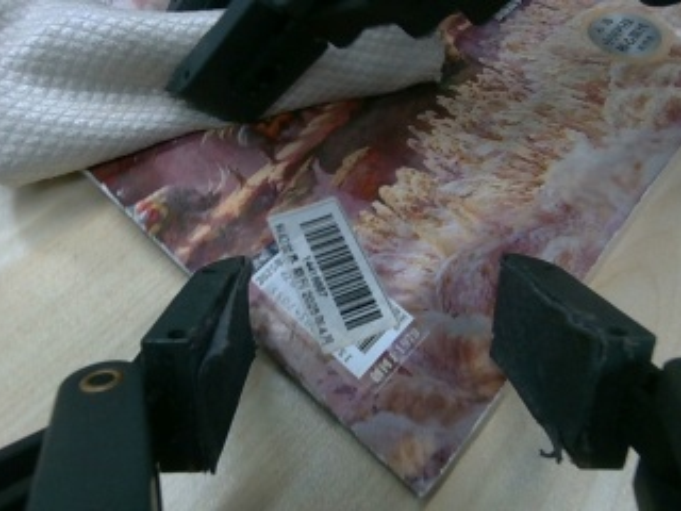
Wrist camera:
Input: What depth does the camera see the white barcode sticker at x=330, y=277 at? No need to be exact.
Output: ~11 centimeters
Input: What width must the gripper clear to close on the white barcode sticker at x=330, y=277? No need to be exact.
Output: ~2 centimeters
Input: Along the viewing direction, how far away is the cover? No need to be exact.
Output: ~13 centimeters
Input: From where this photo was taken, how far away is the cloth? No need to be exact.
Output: ~12 centimeters
